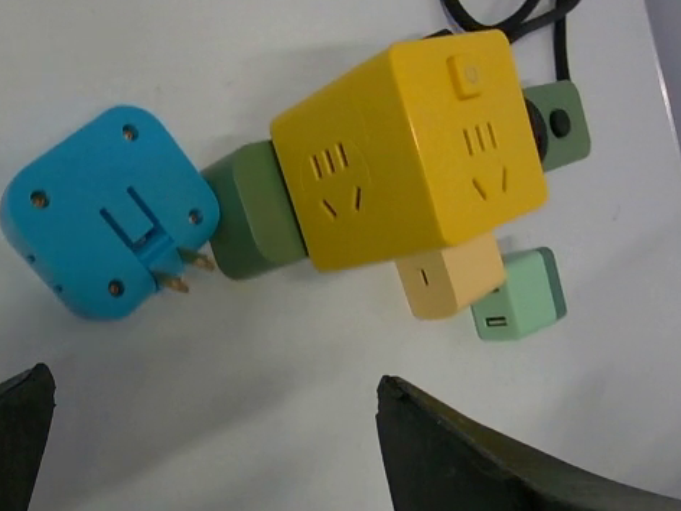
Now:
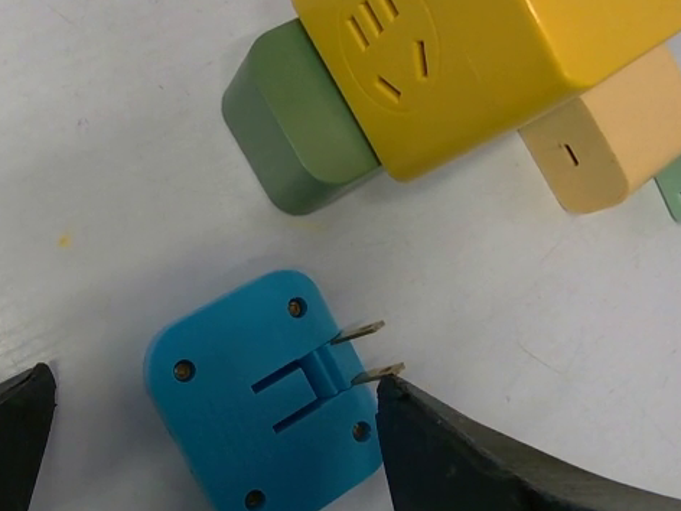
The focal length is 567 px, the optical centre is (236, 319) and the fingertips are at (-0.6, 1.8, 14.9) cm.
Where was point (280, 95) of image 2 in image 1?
[249, 192]
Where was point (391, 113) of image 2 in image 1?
[326, 225]
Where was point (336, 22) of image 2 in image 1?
[301, 155]
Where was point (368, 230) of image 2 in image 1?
[282, 301]
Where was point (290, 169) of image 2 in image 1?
[242, 244]
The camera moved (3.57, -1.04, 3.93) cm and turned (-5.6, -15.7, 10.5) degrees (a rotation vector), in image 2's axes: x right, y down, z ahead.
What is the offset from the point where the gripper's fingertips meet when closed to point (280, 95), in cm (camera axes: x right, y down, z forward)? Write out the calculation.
In image 1: (249, 192)
Lens distortion: small
With the camera's turn undone = (249, 192) rotated by (5.6, 15.7, -10.5) degrees = (380, 111)
Disparity in x = 380 - 280 = 100 px
Pixels from centre = 380 - 236 = 144 px
Depth = (focal length * move right - pixels from centre * move ahead) / disparity = (567 * 3.57 - 144 * 3.93) / 100 = (2024.19 - 565.92) / 100 = 1458.27 / 100 = 14.6 cm
Right of the camera = (x - centre x) * depth / focal length = (280 - 236) * 14.6 / 567 = 1.1 cm
Down from the camera = (y - centre y) * depth / focal length = (95 - 319) * 14.6 / 567 = -5.8 cm
Offset = (right, down, depth) - fingertips = (1.1, -5.8, 14.6) - (-0.6, 1.8, 14.9) = (1.7, -7.6, -0.3) cm
Between the fingers? no
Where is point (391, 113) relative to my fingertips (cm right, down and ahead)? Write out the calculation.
In image 1: (326, 225)
Lens distortion: small
With the camera's turn undone = (326, 225) rotated by (5.6, 15.7, -10.5) degrees = (474, 125)
Disparity in x = 474 - 391 = 83 px
Pixels from centre = 474 - 236 = 238 px
Depth = (focal length * move right - pixels from centre * move ahead) / disparity = (567 * 3.57 - 238 * 3.93) / 83 = (2024.19 - 935.34) / 83 = 1088.85 / 83 = 13.1 cm
Right of the camera = (x - centre x) * depth / focal length = (391 - 236) * 13.1 / 567 = 3.6 cm
Down from the camera = (y - centre y) * depth / focal length = (113 - 319) * 13.1 / 567 = -4.8 cm
Offset = (right, down, depth) - fingertips = (3.6, -4.8, 13.1) - (-0.6, 1.8, 14.9) = (4.2, -6.6, -1.8) cm
Between the fingers? no
